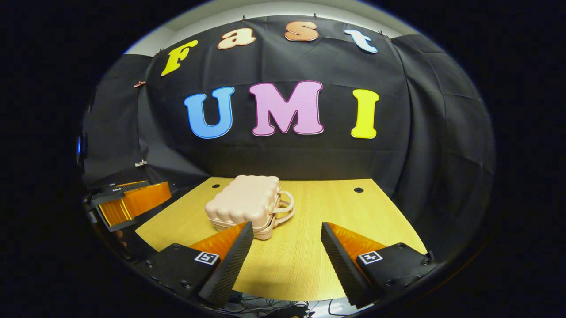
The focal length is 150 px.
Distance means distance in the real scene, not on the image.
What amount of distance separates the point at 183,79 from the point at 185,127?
352mm

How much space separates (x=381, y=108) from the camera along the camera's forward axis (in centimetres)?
60.9

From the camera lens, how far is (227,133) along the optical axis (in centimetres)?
71.8

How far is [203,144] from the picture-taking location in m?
0.752

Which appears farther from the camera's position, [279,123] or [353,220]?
[279,123]

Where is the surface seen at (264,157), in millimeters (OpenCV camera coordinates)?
(-106, -34, 783)

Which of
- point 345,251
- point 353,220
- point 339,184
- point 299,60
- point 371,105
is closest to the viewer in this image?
point 345,251

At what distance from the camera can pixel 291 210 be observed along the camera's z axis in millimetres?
577

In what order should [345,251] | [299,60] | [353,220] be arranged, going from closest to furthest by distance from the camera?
[345,251] → [353,220] → [299,60]

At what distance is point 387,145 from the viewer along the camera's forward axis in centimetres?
68.6

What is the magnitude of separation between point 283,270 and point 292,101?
759mm

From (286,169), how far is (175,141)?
0.769m

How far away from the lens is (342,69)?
0.549 meters

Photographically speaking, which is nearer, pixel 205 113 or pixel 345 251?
pixel 345 251

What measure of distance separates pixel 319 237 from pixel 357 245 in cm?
39.9

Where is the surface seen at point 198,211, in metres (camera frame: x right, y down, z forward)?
(-0.402, 0.261, 0.546)

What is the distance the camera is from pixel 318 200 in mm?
643

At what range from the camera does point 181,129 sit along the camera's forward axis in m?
0.700

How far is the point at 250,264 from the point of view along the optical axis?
30.7 centimetres

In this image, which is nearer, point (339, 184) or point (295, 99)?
point (295, 99)

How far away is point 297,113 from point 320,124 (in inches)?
5.19

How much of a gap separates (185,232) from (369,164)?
101.6 centimetres

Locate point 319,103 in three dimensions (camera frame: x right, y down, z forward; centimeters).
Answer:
(17.6, -33.1, 63.0)
